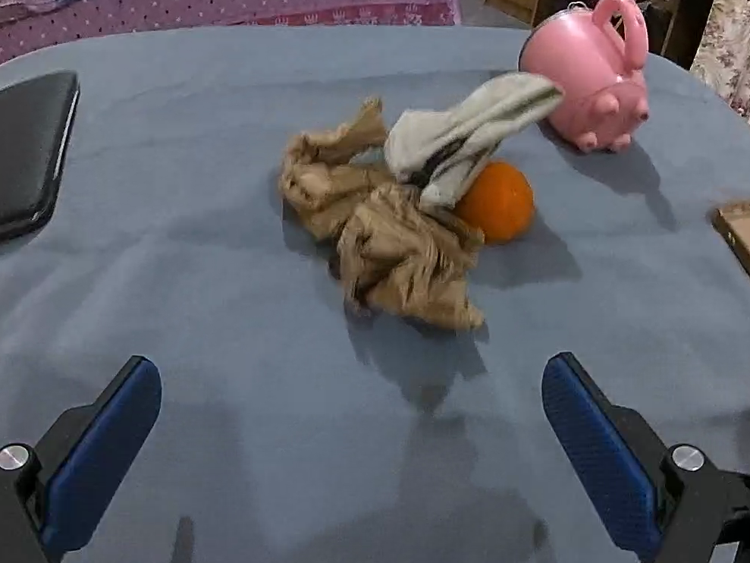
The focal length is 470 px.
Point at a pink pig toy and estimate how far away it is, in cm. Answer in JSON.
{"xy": [578, 49], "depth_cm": 24.1}
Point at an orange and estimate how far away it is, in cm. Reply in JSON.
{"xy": [498, 203], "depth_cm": 19.8}
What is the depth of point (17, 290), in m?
0.165
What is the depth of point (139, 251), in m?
0.187
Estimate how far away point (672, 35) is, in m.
1.433
